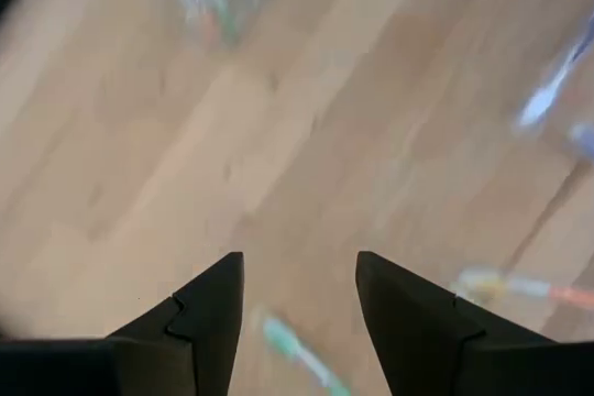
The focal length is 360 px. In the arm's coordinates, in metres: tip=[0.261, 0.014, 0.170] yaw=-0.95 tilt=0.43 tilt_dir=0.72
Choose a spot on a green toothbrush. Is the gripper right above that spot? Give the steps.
Green toothbrush: at (281, 336)
Where the gripper would land: (290, 242)
Gap right in the image ≈ -0.007 m
Gap up in the image ≈ -0.076 m
Image right, in the arm's axes = (cos(yaw), sin(yaw)) = (cos(-0.95), sin(-0.95)) = (0.582, -0.813)
Image up, in the arm's axes = (-sin(yaw), cos(yaw)) = (0.813, 0.582)
Move = gap right × image right + gap up × image up = -0.007 × (0.582, -0.813) + (-0.076) × (0.813, 0.582) = (-0.066, -0.039) m
Target = tip + move = (0.261, 0.014) + (-0.066, -0.039) = (0.195, -0.025) m
Length of the move = √((-0.066)² + (-0.039)²) = 0.077 m
Lined up (within 0.02 m)? 0.077 ≥ 0.02, so no
